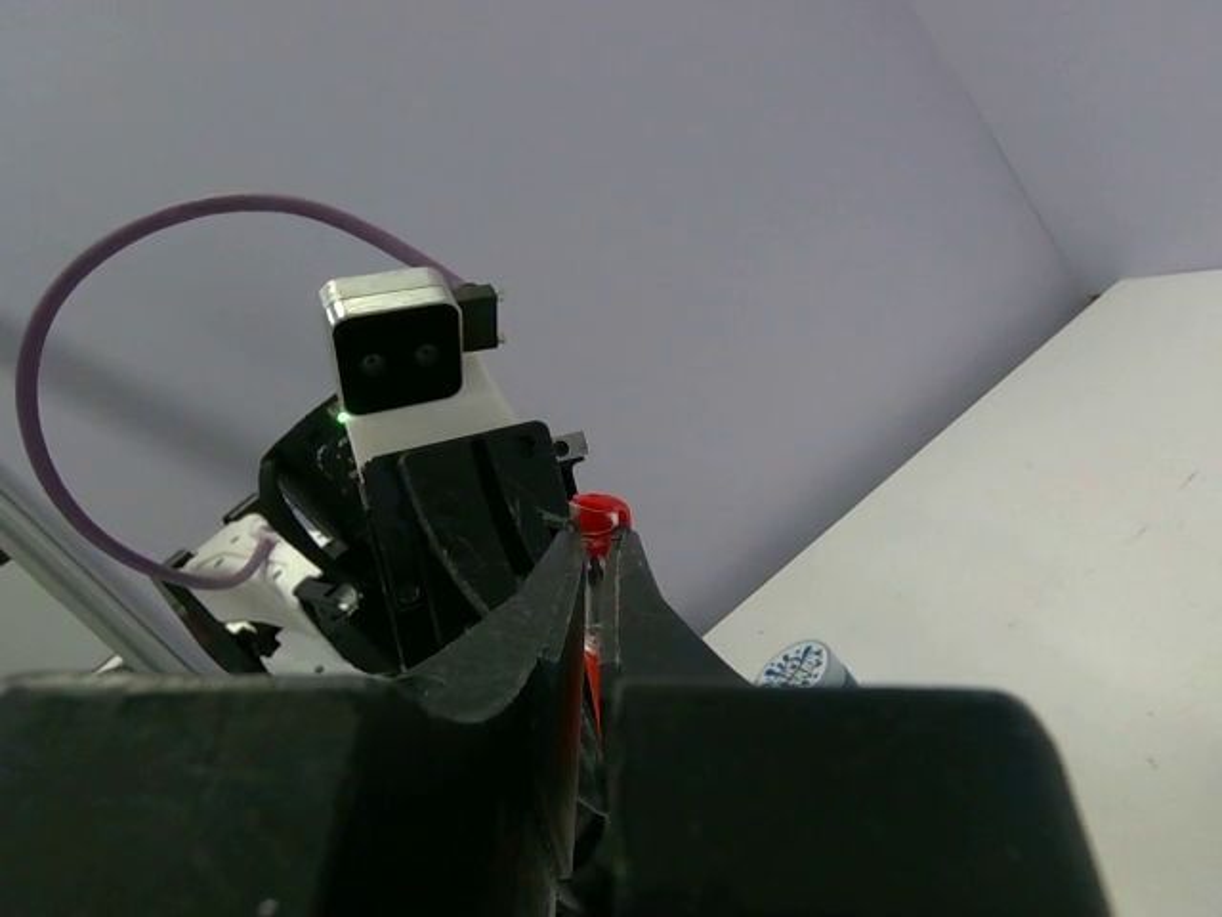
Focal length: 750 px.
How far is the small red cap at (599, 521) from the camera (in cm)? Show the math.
Actual span ~ 1.1 cm
Opposite edges: (580, 530), (629, 508)
Span in pixels = sqrt((629 - 580)**2 + (530 - 508)**2) = 54 px
Depth = focal length * actual span / span in pixels = 750 * 1.1 / 54 = 15.3 cm
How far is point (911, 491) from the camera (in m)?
0.751
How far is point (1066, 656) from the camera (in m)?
0.463
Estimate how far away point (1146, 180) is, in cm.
70.5
